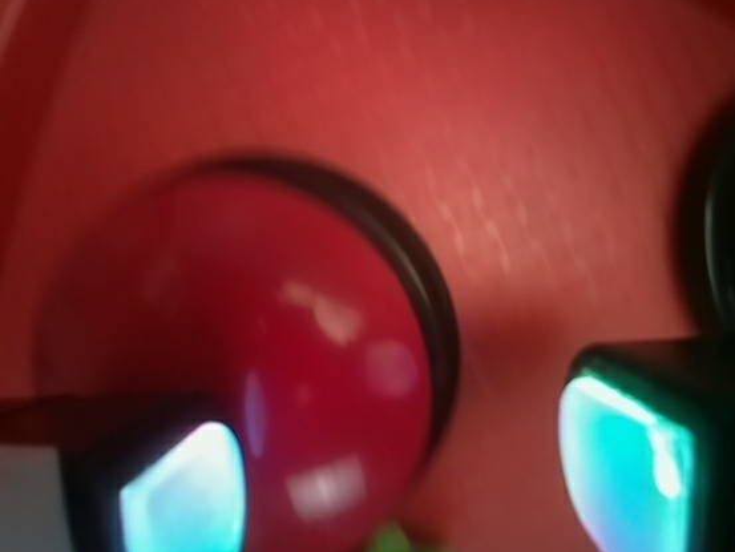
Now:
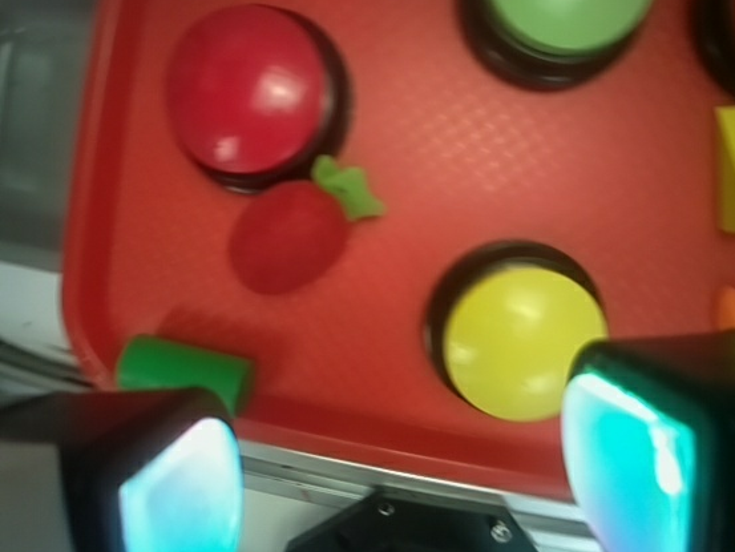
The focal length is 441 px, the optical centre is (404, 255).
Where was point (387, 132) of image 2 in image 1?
[514, 484]
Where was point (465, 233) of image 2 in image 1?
out of view
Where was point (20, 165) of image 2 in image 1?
out of view
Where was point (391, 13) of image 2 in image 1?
[564, 250]
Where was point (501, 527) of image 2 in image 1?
out of view
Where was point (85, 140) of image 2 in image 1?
out of view
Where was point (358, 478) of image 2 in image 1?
out of view
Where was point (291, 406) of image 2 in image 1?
out of view
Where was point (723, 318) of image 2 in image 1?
out of view
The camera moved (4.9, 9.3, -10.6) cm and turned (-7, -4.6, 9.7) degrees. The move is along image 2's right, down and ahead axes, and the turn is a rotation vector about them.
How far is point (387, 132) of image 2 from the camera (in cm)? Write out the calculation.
Same point in image 1: (514, 484)
Lens distortion: small
Without the rotation = (514, 484) rotated by (7, 4.6, -9.7) degrees = (578, 401)
Disparity in y = 401 - 132 = 269 px
Pixels from centre = 401 - 255 = 146 px
Depth = (focal length * move down - pixels from centre * move ahead) / disparity = (441 * 9.3 - 146 * (-10.6)) / 269 = (4101.3 - (-1547.6)) / 269 = 5648.9 / 269 = 21.0 cm
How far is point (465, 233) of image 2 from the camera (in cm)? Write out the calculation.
Same point in image 1: out of view, so can't triangulate
Depth by eye: about 21.2 cm
